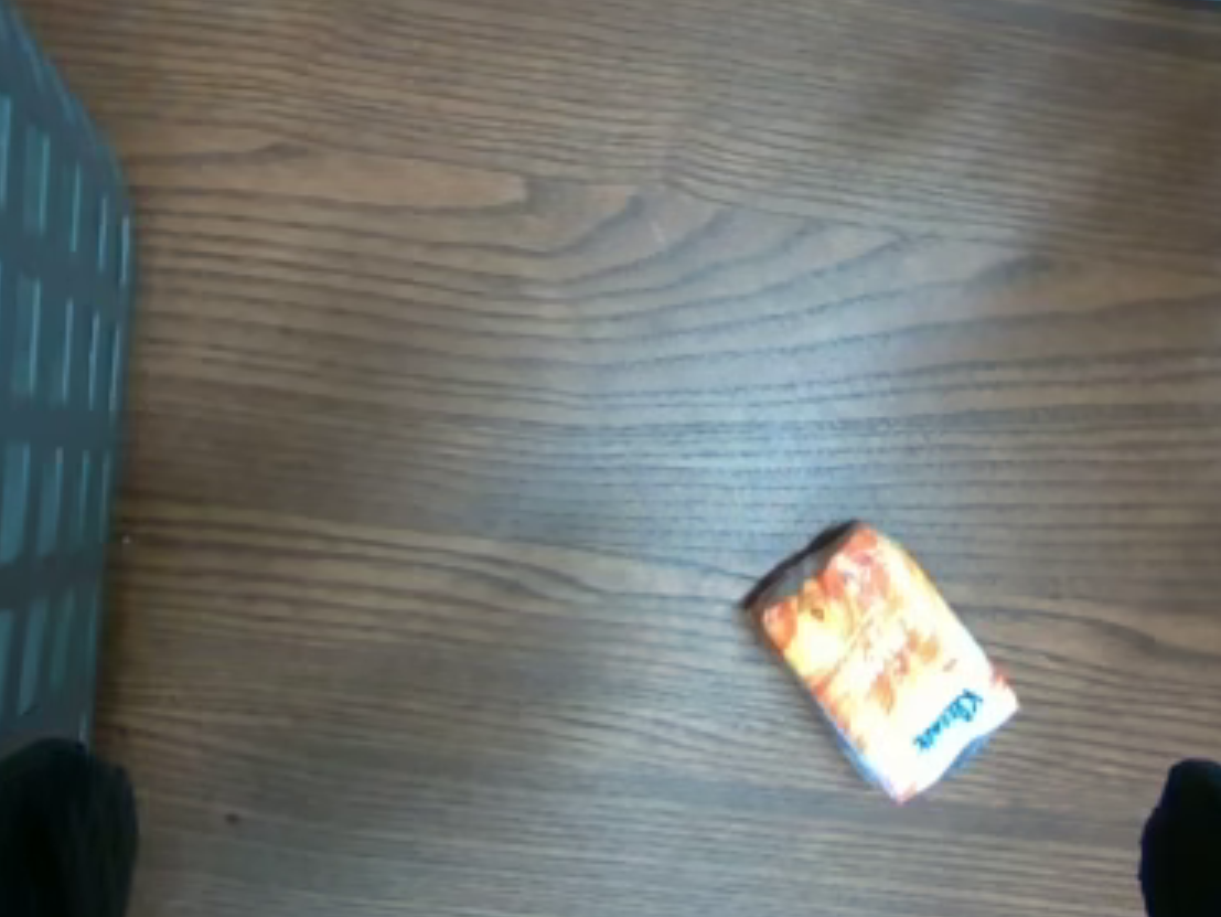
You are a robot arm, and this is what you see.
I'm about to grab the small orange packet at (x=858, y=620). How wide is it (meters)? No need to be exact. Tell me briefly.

Just about 0.05 m.

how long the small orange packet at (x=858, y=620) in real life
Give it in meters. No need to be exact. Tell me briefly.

Maybe 0.08 m.

